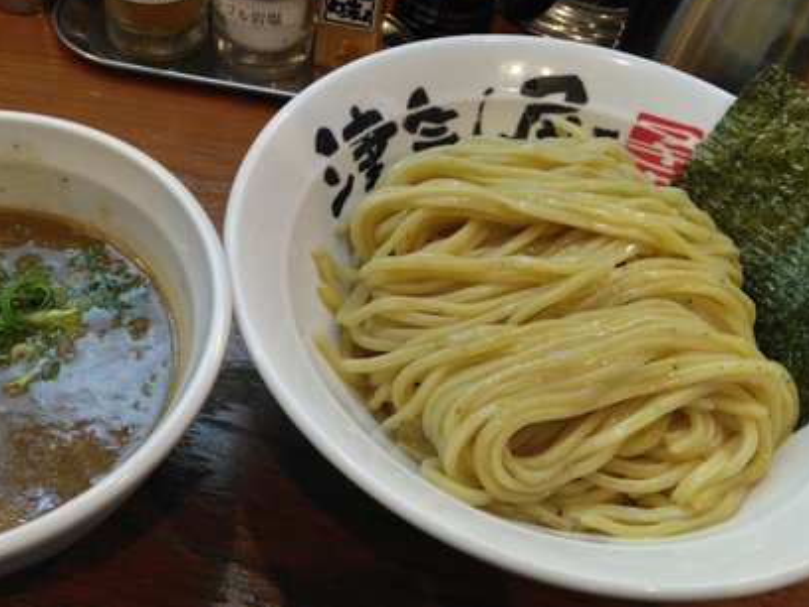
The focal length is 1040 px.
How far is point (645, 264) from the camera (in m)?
0.328
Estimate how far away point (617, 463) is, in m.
0.309
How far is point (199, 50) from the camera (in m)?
0.483
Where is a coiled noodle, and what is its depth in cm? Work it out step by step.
Pixel: (558, 336)
Endpoints: (351, 213), (768, 467)
Apparent size = √((768 − 351)² + (467 − 213)²) = 488 px
Real size ≈ 14.9 cm
Depth = focal length × real size ÷ apparent size = 1040 × 14.9 ÷ 488 = 31.8 cm
